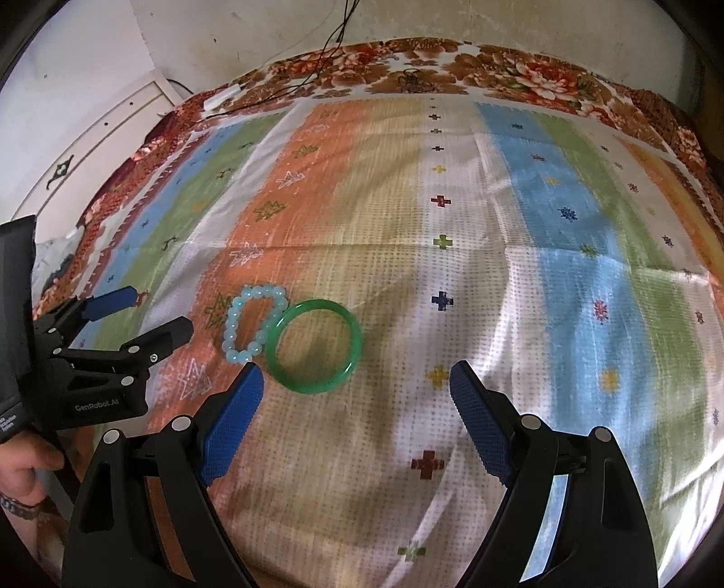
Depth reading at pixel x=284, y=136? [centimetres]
40.7 cm
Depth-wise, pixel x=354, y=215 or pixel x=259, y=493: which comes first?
Pixel x=259, y=493
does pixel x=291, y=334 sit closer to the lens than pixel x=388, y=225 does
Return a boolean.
True
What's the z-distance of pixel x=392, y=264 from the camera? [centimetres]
22.2 cm
